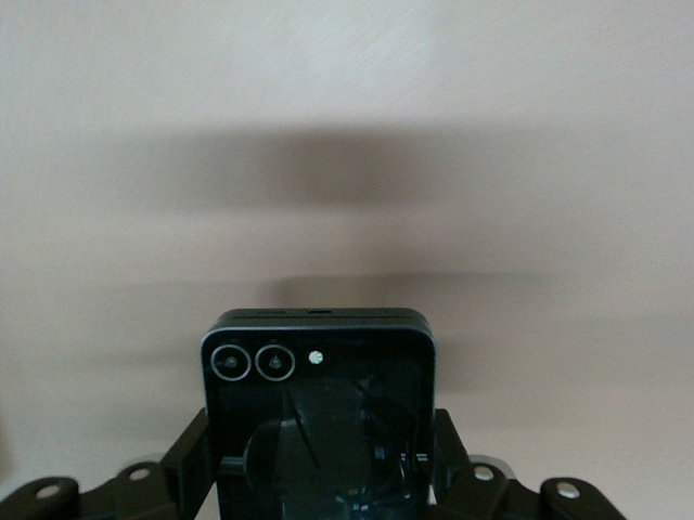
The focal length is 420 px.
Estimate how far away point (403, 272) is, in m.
0.181
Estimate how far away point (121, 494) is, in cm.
10.0
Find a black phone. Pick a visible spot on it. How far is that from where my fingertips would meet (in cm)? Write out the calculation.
Where the fingertips would meet: at (324, 423), depth ≈ 16.4 cm
Black phone: at (319, 394), depth ≈ 13.4 cm
Forward = object depth − fingertip depth = 13.4 − 16.4 = -3.0 cm
Right of the fingertips ≈ 0.0 cm
Down from the fingertips ≈ -2.1 cm
Straight-line distance = √(forward² + right² + down²) = √((-3.0)² + 0.0² + (-2.1)²) = 3.7 cm
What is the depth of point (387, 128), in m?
0.159
